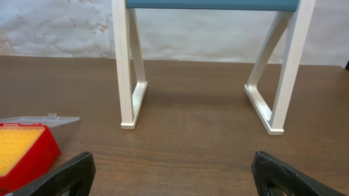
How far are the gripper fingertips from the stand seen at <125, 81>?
0.238 m
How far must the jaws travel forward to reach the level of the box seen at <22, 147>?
0.103 m
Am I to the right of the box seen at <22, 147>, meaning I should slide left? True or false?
true
